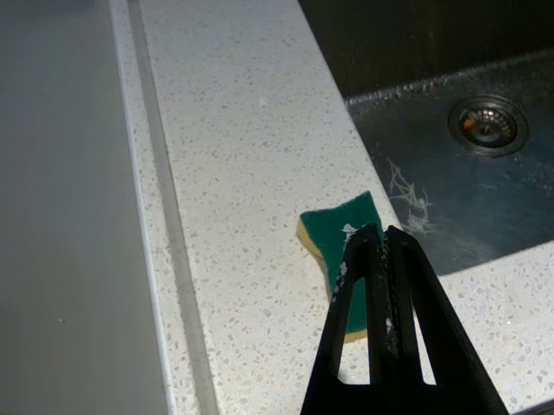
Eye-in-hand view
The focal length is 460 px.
What's the minimum gripper opening that fits around the drain at column 488, row 125?
(1) 4 inches
(2) 2 inches
(3) 9 inches
(4) 1 inch
1
Depth-wise, which is further back, the sponge at column 328, row 226 or the drain at column 488, row 125?
(1) the drain
(2) the sponge
1
how far away is the sponge at column 328, row 226 from the drain at column 488, row 125
(1) 17 inches
(2) 8 inches
1
